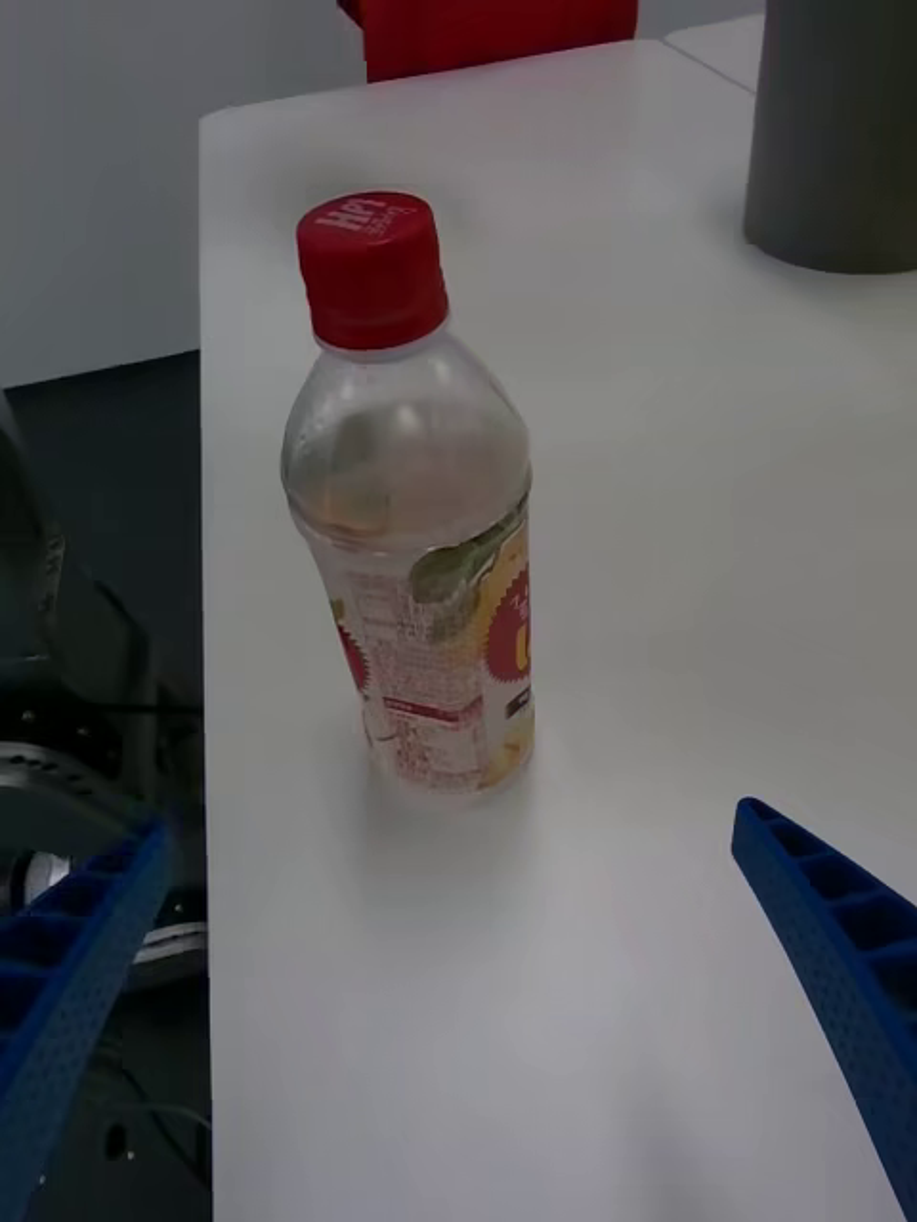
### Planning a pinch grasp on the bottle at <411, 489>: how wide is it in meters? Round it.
0.06 m.

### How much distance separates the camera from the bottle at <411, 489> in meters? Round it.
0.17 m.

